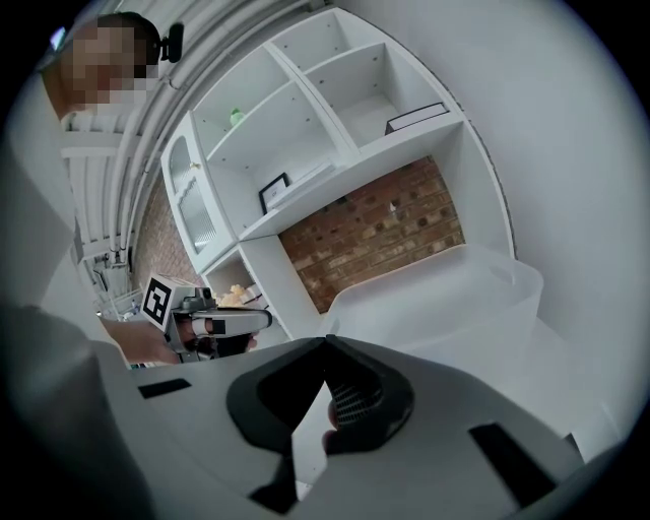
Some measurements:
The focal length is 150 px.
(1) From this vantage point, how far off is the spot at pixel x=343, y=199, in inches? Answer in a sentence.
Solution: Along the camera's viewing axis, the spot at pixel x=343, y=199 is 24.2 inches out.
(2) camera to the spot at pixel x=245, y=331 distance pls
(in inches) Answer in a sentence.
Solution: Seen from the camera, the spot at pixel x=245, y=331 lies at a depth of 7.0 inches.
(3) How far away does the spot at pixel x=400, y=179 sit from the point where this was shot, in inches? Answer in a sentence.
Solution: From the lens, the spot at pixel x=400, y=179 is about 21.1 inches away.
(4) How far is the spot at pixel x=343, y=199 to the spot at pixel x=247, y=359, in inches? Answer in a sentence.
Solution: A string stretched from the spot at pixel x=343, y=199 to the spot at pixel x=247, y=359 would measure 25.3 inches.
